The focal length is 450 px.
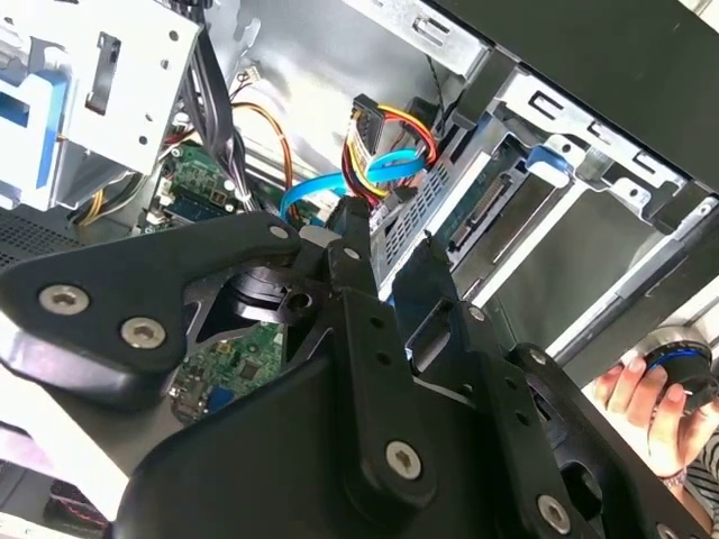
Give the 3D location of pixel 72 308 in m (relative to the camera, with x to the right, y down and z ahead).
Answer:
(-0.042, 0.006, 0.064)

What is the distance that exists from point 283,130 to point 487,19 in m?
0.214

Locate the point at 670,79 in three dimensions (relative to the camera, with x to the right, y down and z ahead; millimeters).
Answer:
(99, -60, 140)

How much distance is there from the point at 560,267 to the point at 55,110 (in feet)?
0.848

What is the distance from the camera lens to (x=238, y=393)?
0.449 m

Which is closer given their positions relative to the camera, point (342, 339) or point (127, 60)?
point (342, 339)

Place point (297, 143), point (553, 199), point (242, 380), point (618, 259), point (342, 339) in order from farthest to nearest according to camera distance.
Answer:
point (242, 380)
point (297, 143)
point (618, 259)
point (553, 199)
point (342, 339)

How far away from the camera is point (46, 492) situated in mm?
313

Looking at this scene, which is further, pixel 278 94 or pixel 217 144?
pixel 278 94

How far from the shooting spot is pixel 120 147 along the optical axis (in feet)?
0.553

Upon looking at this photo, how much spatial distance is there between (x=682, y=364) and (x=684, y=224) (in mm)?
289

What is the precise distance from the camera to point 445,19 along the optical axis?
0.137 m

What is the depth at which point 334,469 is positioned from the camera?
0.211 ft

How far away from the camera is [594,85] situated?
14.1 centimetres

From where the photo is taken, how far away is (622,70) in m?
0.139

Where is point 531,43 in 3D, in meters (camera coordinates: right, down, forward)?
(0.053, -0.069, 0.135)

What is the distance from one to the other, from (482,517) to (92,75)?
177 mm

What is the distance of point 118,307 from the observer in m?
0.068

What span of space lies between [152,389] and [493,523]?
55 mm

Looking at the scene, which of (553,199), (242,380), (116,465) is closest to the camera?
(116,465)

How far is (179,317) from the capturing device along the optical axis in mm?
73

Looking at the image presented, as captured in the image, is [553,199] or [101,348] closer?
[101,348]

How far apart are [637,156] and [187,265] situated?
15.7cm
